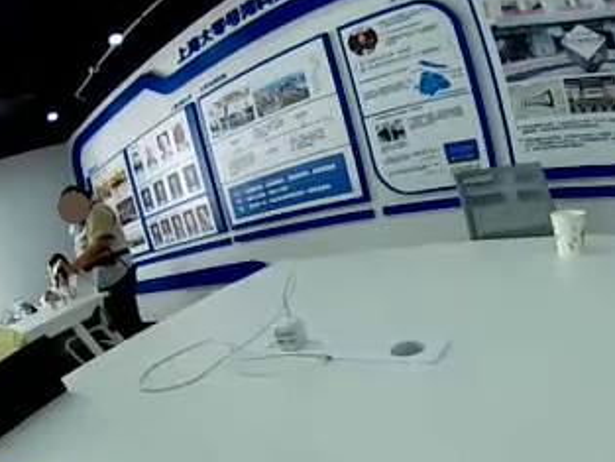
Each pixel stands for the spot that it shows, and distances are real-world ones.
1. Measure the straight-line distance from the point at [126, 400] to the point at [299, 238].
2.30 metres
2. How far does the camera sit from the point at [278, 231]?
2.91 metres
3. Not the pixel distance, the real one: how far is the point at [549, 447] from the point at [336, 227]?
2.39 metres
4. camera to the point at [549, 447] distance pls
0.23 metres
5. Check whether the distance from the camera to the point at [236, 44] exceeds 1 metre.
Yes
6. Which is the closer of the two, the point at [126, 400] or the point at [299, 238]?
The point at [126, 400]
7. does the point at [336, 227] sit closer to the lens than the point at [128, 154] does
Yes
